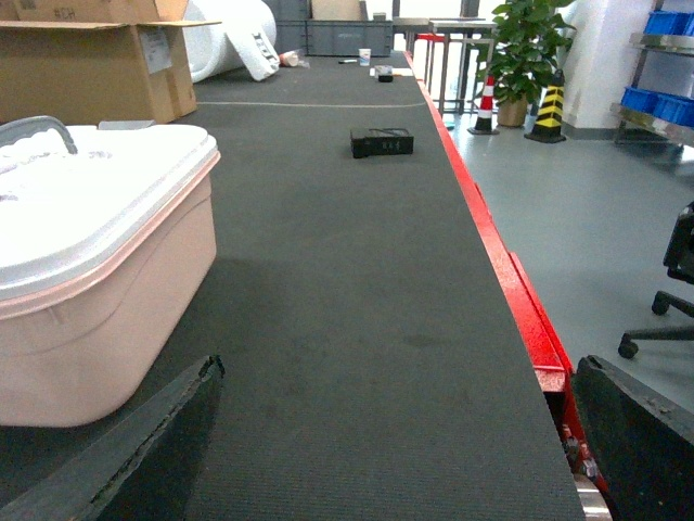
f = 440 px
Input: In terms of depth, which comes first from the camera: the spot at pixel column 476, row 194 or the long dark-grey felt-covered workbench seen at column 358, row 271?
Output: The nearer one is the long dark-grey felt-covered workbench seen at column 358, row 271.
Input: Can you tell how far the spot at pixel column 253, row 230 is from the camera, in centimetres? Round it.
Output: The spot at pixel column 253, row 230 sits about 64 cm away.
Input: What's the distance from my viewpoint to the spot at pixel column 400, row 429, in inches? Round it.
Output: The camera is 13 in from the spot at pixel column 400, row 429.
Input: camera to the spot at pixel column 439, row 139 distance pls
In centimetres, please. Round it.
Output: Depth: 107 cm.
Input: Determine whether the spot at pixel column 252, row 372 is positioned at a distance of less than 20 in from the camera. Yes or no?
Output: yes
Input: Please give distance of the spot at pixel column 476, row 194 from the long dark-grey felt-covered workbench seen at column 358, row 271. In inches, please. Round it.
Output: They're about 13 in apart.
